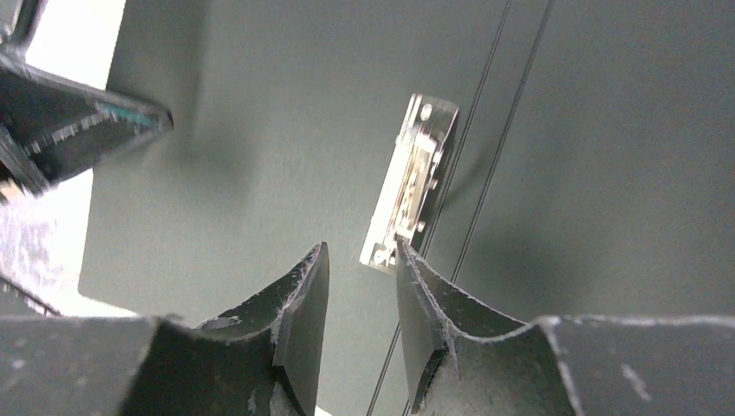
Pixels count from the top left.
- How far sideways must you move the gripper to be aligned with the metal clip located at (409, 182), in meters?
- Lining my fingers up with the metal clip located at (409, 182) takes a sideways move of 0.027 metres right.
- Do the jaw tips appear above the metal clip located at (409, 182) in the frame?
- No.
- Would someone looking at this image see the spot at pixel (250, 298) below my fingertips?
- Yes.
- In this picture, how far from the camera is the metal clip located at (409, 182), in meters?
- The metal clip located at (409, 182) appears at a camera distance of 0.217 metres.
